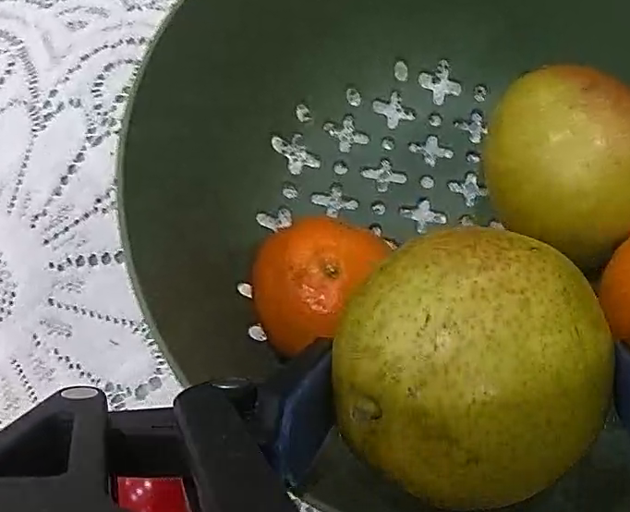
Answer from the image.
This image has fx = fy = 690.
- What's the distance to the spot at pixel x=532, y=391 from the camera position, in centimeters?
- Maybe 11.7 centimeters.
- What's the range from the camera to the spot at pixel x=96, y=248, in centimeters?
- The camera is 24.2 centimeters from the spot at pixel x=96, y=248.
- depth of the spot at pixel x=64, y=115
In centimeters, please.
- About 26.2 centimeters from the camera.
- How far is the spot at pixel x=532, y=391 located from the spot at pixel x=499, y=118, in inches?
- 4.5 inches
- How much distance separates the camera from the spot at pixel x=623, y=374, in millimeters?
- I'd estimate 124 millimeters.
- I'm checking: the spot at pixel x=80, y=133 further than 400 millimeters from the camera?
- nope
